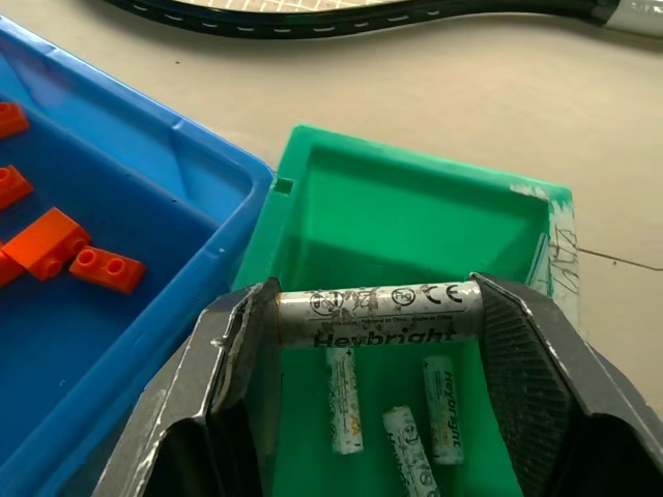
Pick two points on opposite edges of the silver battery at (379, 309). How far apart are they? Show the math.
True size ~ 1.3 cm
Edge pixels: (378, 287), (382, 344)
Size in pixels = sqrt((382 - 378)**2 + (344 - 287)**2) = 57 px
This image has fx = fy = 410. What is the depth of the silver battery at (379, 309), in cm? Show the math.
Depth = focal length * true size / size in pixels = 410 * 1.3 / 57 = 9.4 cm
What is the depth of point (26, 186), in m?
0.217
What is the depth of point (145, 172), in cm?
22.7
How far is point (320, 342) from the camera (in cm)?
9.5
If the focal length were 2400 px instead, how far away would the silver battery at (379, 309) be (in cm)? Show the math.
Depth = focal length * true size / size in pixels = 2400 * 1.3 / 57 = 54.7 cm
